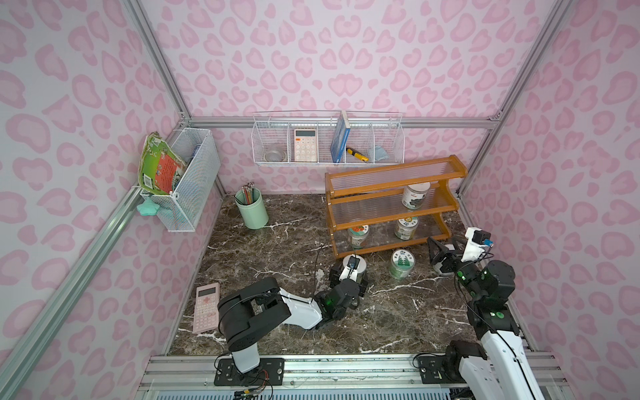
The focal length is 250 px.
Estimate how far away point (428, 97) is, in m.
0.924
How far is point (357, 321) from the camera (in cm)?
84.8
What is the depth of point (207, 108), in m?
0.946
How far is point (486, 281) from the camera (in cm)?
57.1
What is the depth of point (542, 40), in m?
0.760
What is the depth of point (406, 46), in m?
0.805
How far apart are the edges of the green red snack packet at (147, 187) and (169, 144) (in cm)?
16.6
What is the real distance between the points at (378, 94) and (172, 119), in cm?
75.1
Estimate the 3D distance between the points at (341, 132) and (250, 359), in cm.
73.7
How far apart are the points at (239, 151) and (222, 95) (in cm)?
24.6
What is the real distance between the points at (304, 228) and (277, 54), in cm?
65.6
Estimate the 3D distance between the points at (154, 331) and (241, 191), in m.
0.555
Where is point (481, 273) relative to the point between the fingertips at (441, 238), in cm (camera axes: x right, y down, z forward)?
2.3, 6.8, -15.8
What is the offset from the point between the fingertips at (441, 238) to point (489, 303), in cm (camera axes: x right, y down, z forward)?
3.6, 13.7, -16.8
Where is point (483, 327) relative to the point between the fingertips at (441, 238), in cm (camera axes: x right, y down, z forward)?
0.1, 17.6, -20.4
